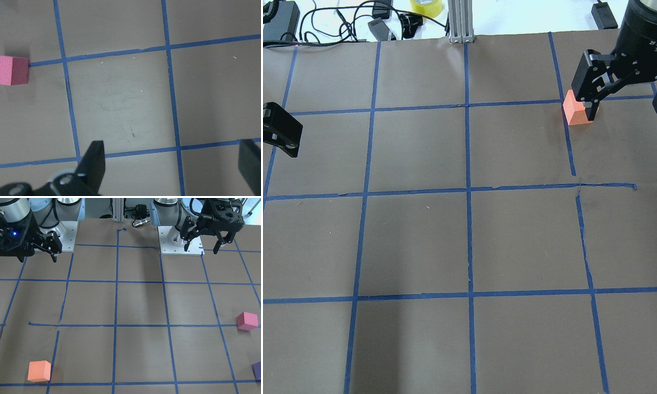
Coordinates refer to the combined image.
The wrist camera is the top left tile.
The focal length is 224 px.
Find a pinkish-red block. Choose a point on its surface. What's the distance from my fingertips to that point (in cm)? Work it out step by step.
Where the fingertips would meet: at (171, 144), depth ≈ 15.9 cm
Pinkish-red block: at (12, 71), depth ≈ 46.3 cm
Ahead = object depth - fingertip depth = 46.3 - 15.9 = 30.4 cm
Right of the fingertips ≈ -30.7 cm
Down from the fingertips ≈ -7.8 cm
Straight-line distance = √(ahead² + right² + down²) = √(30.4² + (-30.7)² + (-7.8)²) = 43.9 cm
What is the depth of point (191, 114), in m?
0.525
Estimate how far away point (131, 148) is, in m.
0.537
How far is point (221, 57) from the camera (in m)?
0.510
